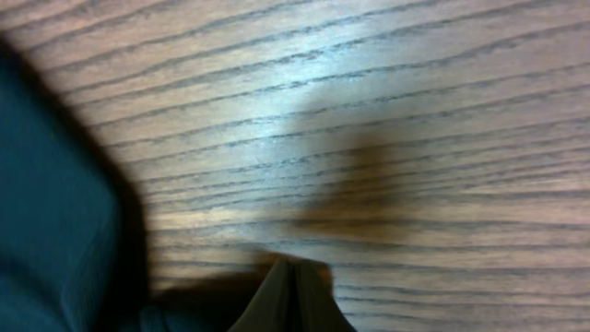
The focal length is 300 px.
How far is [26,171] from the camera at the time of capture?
0.123 m

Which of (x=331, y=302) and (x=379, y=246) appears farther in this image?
(x=379, y=246)

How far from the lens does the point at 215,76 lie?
112mm

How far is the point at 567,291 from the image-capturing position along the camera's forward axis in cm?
10.7

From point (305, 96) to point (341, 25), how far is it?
0.027m

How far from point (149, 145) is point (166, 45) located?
0.128 feet

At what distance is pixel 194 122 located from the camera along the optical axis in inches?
4.55

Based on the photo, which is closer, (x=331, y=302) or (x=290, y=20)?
(x=331, y=302)

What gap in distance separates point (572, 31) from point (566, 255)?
76mm

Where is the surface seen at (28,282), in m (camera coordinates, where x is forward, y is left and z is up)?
(0.133, 0.119, -0.053)

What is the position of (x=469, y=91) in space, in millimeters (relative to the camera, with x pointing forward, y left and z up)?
(102, -61, 25)

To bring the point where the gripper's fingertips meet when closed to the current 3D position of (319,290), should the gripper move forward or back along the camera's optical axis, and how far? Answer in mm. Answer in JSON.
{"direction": "back", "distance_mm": 26}

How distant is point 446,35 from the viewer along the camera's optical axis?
0.331ft

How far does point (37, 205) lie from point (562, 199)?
20.3 centimetres

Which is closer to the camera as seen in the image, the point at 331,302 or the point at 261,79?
the point at 331,302

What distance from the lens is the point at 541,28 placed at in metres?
0.097

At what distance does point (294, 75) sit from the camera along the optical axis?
10.9cm

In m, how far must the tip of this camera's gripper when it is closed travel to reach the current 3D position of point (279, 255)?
0.024

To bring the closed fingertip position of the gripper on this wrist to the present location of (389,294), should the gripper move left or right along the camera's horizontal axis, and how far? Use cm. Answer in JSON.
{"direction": "right", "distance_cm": 3.8}

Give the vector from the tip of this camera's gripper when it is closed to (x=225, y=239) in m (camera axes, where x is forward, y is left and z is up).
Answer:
(0.026, 0.027, 0.005)

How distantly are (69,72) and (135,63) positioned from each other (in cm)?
2.9

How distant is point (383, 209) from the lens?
111 millimetres

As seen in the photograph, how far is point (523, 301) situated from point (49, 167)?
191 mm

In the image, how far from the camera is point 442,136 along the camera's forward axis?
0.345 ft

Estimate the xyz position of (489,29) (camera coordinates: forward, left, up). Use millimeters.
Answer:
(99, -66, 45)
